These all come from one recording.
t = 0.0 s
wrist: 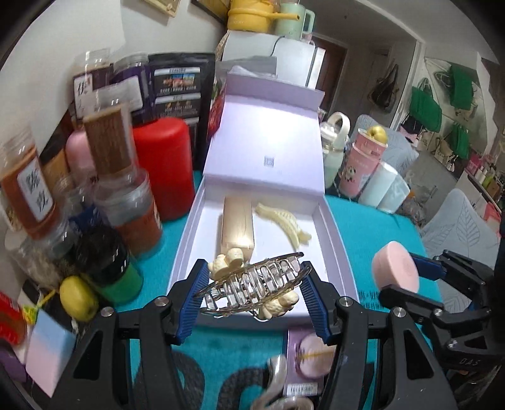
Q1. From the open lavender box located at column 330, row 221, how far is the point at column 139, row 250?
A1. 298 mm.

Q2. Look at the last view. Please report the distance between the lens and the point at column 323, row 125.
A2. 391 mm.

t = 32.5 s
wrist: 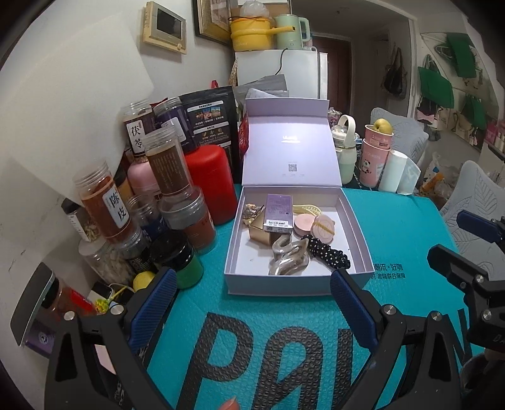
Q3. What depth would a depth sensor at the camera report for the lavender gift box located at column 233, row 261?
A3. 311 mm.

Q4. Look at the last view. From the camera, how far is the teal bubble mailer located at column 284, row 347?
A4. 216 mm.

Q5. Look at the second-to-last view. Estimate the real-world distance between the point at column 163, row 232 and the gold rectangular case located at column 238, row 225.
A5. 125 mm.

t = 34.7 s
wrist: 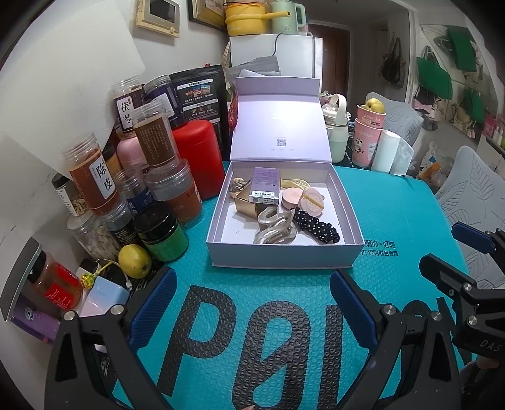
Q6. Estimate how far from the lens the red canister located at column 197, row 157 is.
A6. 340 mm.

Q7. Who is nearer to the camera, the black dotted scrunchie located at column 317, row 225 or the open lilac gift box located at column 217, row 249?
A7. The open lilac gift box.

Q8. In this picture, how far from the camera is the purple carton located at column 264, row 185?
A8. 336 mm.

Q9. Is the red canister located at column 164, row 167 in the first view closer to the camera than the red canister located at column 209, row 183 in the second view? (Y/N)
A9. Y.

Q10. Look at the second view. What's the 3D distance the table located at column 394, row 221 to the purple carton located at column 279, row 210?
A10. 294 mm.

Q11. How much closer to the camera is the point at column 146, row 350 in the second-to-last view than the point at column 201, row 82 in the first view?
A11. 85 mm.

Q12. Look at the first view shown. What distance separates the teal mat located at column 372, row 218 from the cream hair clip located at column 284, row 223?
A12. 249 mm.

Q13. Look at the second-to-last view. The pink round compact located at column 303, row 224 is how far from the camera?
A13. 364 mm.

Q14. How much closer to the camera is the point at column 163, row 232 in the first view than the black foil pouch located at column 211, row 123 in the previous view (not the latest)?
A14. 114 mm.

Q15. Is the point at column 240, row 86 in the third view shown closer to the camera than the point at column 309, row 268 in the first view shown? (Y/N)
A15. N.

